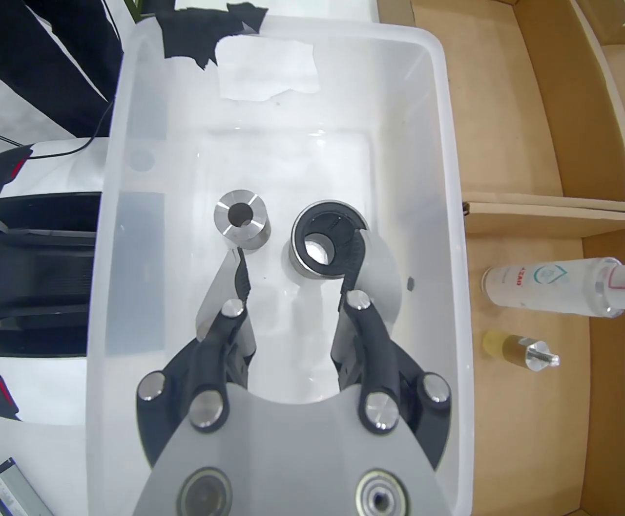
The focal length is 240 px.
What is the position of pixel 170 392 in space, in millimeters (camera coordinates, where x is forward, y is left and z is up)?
(67, 39, -41)

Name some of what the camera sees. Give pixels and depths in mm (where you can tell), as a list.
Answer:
- bin [450, 146]: 132 mm
- silver slotted cylinder [243, 221]: 176 mm
- black-topped round bearing [322, 247]

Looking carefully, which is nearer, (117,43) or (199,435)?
(199,435)

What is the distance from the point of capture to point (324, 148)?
232mm

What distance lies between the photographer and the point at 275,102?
0.645 feet

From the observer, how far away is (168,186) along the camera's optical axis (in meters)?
0.215

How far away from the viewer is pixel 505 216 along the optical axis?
16.6cm

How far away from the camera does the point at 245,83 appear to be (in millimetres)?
177

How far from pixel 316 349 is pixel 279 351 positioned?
3.3 cm

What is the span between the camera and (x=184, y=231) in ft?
0.704

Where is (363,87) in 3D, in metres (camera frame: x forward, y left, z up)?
(0.181, -0.046, 0.131)

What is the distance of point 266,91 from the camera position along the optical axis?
185 mm

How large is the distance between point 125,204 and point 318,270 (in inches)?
4.54

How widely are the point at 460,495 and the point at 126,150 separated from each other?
10.25 inches

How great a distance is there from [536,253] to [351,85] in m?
0.246

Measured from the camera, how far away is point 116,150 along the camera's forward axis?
12.3 cm

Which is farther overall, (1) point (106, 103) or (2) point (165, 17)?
(1) point (106, 103)

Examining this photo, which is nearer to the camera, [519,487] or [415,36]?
[415,36]
